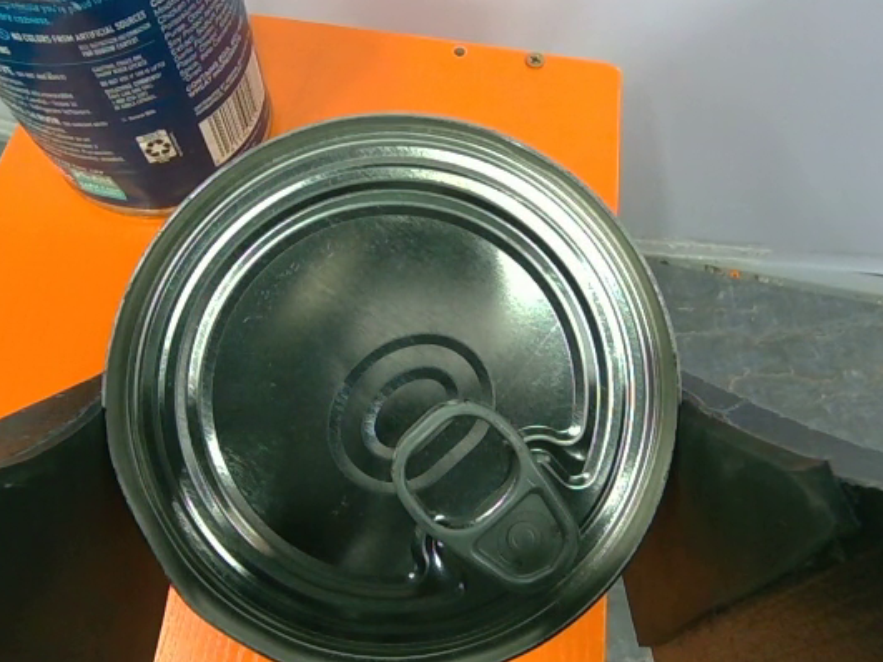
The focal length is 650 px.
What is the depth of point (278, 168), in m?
0.100
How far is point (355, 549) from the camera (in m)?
0.093
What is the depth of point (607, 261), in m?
0.098
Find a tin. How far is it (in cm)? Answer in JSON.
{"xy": [391, 376], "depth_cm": 9.9}
